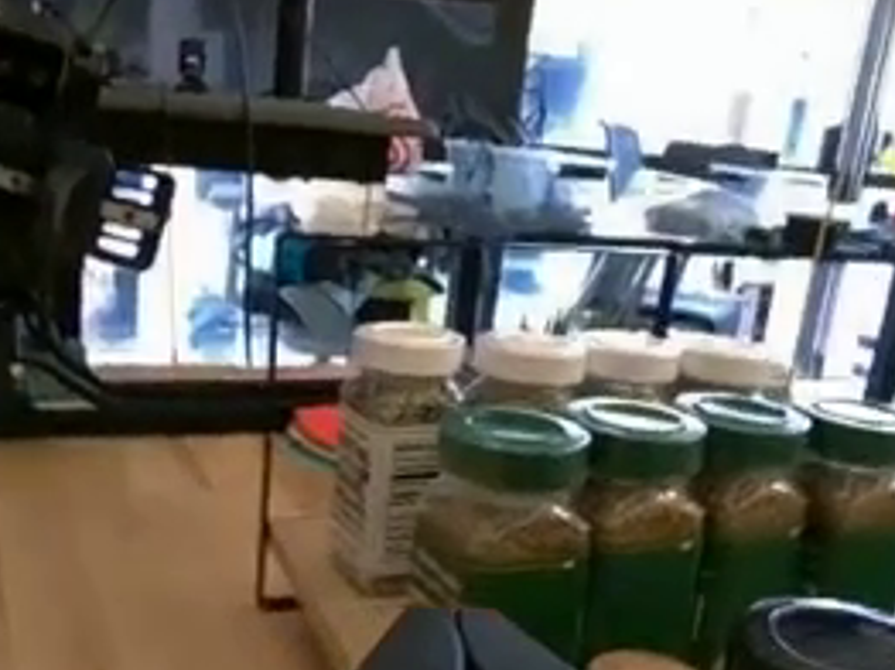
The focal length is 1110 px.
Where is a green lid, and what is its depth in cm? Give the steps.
Position in the image: (510, 446)
Edges: (442, 449), (585, 449)
Span in pixels = 585 − 442 = 143 px
True span ≈ 4.2 cm
Depth = focal length × true span ÷ span in pixels = 1110 × 4.2 ÷ 143 = 32.6 cm
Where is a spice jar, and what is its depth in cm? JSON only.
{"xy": [640, 507], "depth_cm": 34.1}
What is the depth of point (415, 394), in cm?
42.8
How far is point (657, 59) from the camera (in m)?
3.73
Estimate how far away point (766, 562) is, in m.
0.36
